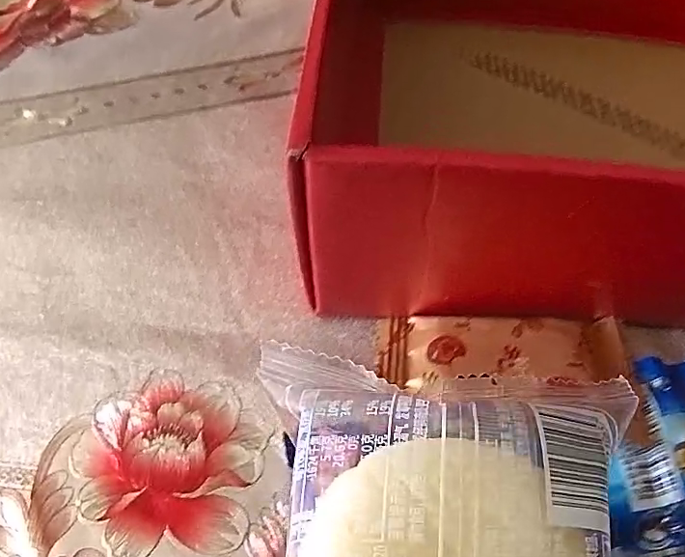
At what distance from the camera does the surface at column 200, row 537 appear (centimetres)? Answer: roughly 18.5 cm
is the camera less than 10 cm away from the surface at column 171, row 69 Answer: nope
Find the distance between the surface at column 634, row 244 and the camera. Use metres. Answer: roughly 0.188 m
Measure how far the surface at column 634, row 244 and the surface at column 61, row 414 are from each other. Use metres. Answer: roughly 0.176 m
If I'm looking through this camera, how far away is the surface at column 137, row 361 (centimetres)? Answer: roughly 21.9 cm
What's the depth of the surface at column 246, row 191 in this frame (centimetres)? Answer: roughly 26.2 cm
